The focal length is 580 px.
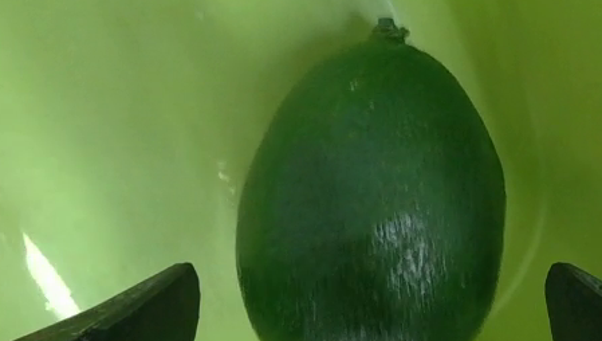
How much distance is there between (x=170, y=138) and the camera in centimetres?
17.3

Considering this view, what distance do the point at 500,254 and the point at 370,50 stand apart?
0.06 metres

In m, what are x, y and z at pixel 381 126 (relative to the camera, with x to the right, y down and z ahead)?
(0.017, -0.009, 0.117)

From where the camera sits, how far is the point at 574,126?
132 mm

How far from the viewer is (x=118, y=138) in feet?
0.57

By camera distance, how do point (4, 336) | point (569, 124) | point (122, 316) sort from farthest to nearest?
point (4, 336), point (569, 124), point (122, 316)

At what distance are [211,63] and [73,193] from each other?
55mm

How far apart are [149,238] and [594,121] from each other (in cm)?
12.9

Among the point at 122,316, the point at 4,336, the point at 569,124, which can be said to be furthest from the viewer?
the point at 4,336

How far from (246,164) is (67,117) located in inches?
1.95

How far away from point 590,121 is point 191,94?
0.11 metres

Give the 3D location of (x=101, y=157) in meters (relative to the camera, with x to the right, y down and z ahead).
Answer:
(-0.056, -0.003, 0.174)

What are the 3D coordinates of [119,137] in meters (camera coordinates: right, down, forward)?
(-0.050, -0.009, 0.173)

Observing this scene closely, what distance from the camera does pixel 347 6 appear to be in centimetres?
16.1

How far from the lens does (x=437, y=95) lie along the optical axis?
0.401 feet

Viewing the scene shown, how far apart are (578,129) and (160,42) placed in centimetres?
11.1

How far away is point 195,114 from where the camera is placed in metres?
0.17

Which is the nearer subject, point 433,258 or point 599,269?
point 433,258

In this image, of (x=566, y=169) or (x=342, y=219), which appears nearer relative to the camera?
(x=342, y=219)

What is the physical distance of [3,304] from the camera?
0.615 feet

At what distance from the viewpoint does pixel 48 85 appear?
0.552ft

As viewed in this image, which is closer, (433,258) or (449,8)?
(433,258)

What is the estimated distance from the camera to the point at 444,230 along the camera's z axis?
0.12m
